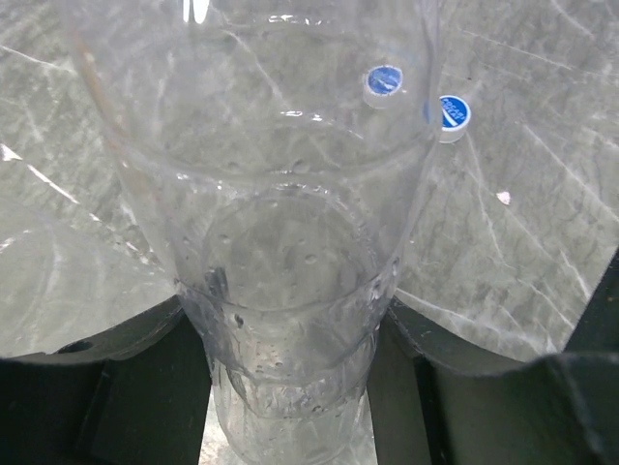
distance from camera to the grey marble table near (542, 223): 24.2 cm
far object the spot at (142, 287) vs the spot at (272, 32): the spot at (272, 32)
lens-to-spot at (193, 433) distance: 11.1 cm
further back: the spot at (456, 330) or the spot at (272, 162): the spot at (272, 162)
